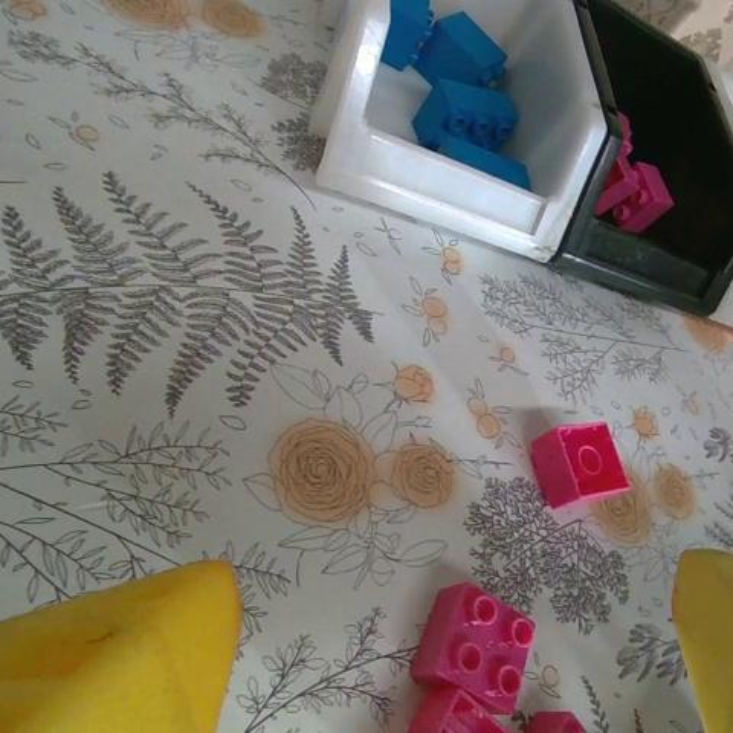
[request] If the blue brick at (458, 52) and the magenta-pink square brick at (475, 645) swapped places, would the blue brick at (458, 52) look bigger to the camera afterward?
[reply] yes
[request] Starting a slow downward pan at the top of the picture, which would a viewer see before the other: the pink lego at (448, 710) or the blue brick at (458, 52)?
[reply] the blue brick
